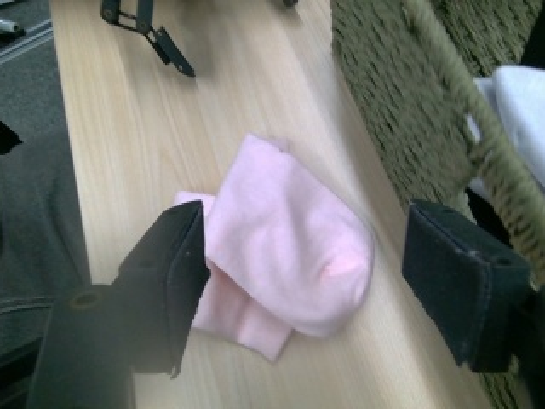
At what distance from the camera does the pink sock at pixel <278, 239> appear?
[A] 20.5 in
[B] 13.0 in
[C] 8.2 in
C
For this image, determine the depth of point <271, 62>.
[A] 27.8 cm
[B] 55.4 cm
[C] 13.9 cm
A
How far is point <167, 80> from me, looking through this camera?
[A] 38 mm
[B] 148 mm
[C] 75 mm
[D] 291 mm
D
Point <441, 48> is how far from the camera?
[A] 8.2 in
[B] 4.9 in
B
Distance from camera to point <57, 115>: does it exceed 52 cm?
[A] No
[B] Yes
B
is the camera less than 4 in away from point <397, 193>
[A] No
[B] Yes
A
